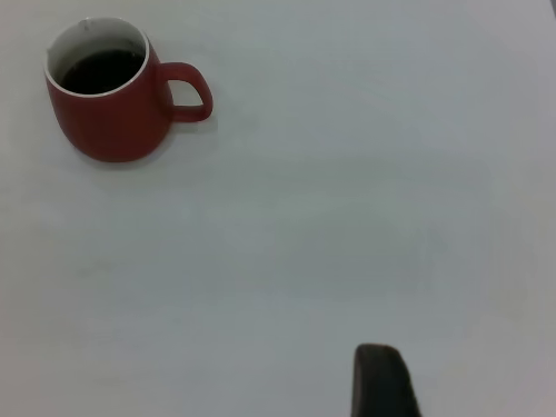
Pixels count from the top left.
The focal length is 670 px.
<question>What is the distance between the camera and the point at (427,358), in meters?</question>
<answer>0.488 m</answer>
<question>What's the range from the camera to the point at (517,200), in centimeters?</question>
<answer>55.5 cm</answer>
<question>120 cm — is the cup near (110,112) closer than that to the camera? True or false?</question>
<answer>true</answer>
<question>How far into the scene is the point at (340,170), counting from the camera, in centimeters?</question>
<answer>56.6 cm</answer>
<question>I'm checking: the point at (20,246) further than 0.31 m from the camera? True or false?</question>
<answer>true</answer>
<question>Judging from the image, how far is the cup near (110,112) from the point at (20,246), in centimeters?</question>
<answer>12.8 cm</answer>
